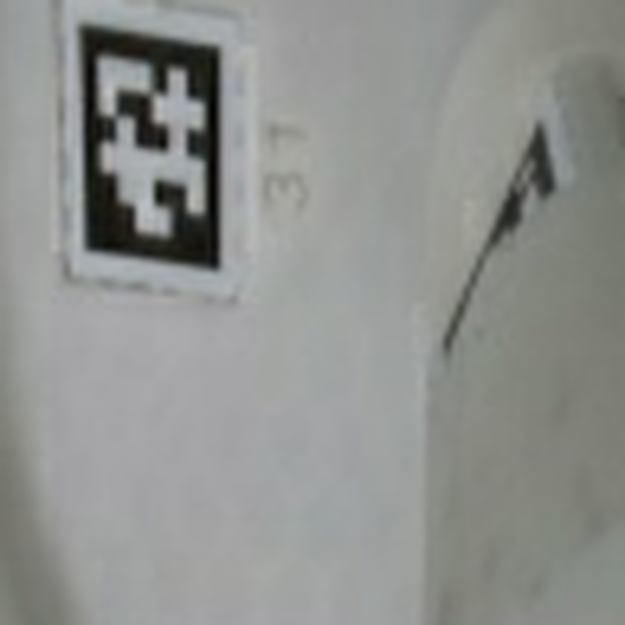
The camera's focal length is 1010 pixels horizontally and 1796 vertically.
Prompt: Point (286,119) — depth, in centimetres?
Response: Roughly 15.6 cm from the viewpoint.

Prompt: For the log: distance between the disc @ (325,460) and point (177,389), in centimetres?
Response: Around 2.4 cm, point to point.

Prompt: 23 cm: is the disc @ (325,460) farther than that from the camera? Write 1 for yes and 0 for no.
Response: 0

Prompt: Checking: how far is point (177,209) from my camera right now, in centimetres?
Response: 16.1 cm or so.

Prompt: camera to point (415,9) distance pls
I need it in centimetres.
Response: Roughly 15.1 cm.

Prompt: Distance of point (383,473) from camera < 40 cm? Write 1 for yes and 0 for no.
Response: 1

